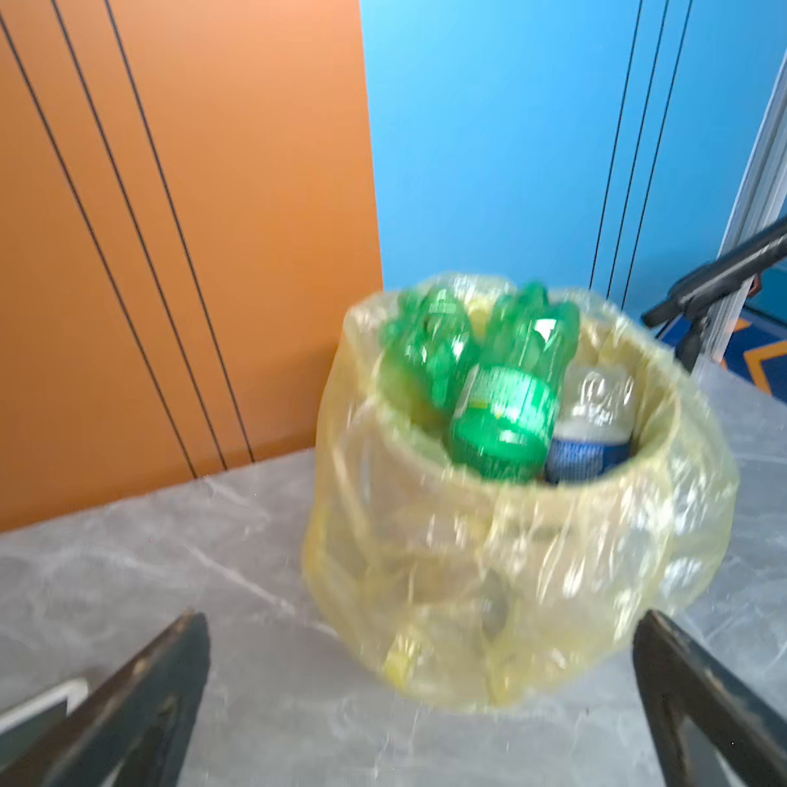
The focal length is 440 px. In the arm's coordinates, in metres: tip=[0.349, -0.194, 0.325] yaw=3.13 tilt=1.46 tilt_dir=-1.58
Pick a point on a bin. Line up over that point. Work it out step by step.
Bin: pixel (489, 579)
Going straight down, the gripper lands: below the picture
Error right in the picture ≈ 0.029 m
Error up in the picture ≈ 0.066 m
Picture right, in the arm's axes = (cos(yaw), sin(yaw)) = (cos(3.13), sin(3.13)) = (-1.000, 0.012)
Picture up, in the arm's axes = (-sin(yaw), cos(yaw)) = (-0.012, -1.000)
Move = error right * picture right + error up * picture up = 0.029 * (-1.000, 0.012) + 0.066 * (-0.012, -1.000) = (-0.030, -0.066) m
New position = tip + move = (0.349, -0.194) + (-0.030, -0.066) = (0.319, -0.260) m
Distance to move = sqrt((-0.030)^2 + (-0.066)^2) = 0.072 m
Lined up to begin with (within 0.02 m)? 0.072 >= 0.02, so no
